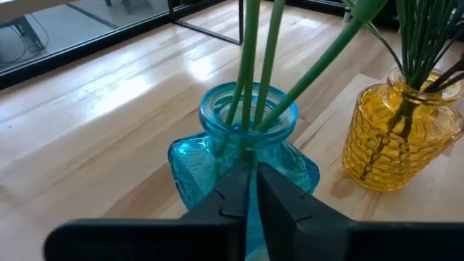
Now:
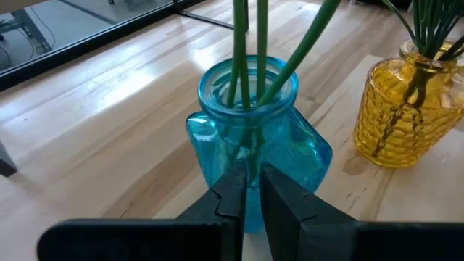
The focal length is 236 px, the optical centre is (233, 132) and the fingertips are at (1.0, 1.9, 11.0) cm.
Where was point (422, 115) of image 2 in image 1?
[408, 144]
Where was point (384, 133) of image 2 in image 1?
[371, 158]
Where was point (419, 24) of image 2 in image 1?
[406, 55]
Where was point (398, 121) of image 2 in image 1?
[384, 148]
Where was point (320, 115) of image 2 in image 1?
[310, 134]
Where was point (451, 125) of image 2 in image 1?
[435, 154]
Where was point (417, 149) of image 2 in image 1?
[403, 175]
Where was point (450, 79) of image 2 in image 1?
[436, 109]
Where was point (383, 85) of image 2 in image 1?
[371, 112]
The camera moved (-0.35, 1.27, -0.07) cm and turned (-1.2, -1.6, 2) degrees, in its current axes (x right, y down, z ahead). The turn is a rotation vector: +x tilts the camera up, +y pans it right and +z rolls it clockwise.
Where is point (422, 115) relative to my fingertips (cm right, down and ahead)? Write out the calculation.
In image 1: (408, 144)
Lens distortion: small
With the camera's turn undone = (408, 144) rotated by (1.2, 1.6, -2) degrees = (419, 133)
Disparity in y = 133 - 115 = 18 px
Pixels from centre = 133 - 132 = 1 px
Depth = (focal length · move down - pixels from centre · move ahead) / disparity = (236 · 1.27 - 1 · (-0.07)) / 18 = (299.72 - (-0.07)) / 18 = 299.79 / 18 = 16.7 cm
Right of the camera ≈ 13.6 cm
Down from the camera ≈ -1.2 cm
From the fingertips = (right, down, depth) - fingertips = (13.6, -1.2, 16.7) - (1.0, 1.9, 11.0) = (12.6, -3.1, 5.7) cm
Between the fingers? no
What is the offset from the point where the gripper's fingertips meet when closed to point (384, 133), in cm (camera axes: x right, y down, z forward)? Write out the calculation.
In image 1: (371, 158)
Lens distortion: small, but there's too little parallax to triangulate reliably
Depth ≈ 19.6 cm
Right of the camera ≈ 12.7 cm
Down from the camera ≈ 0.1 cm
From the fingertips = (right, down, depth) - fingertips = (12.7, 0.1, 19.6) - (1.0, 1.9, 11.0) = (11.7, -1.8, 8.6) cm
Between the fingers? no
